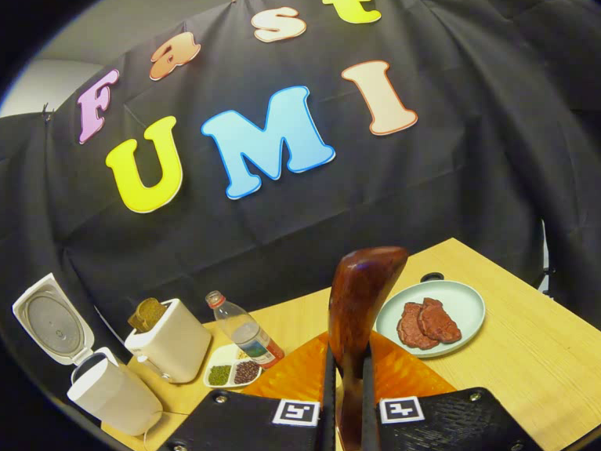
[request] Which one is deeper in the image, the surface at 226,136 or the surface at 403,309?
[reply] The surface at 226,136.
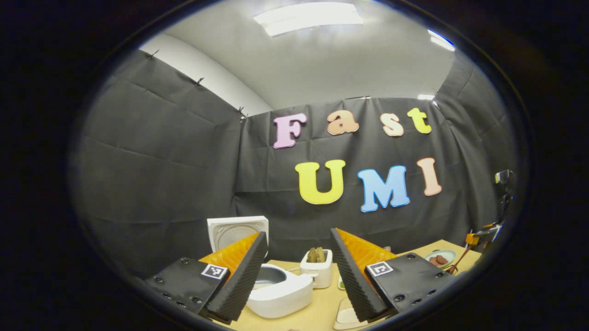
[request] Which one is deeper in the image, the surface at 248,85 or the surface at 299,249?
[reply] The surface at 248,85.
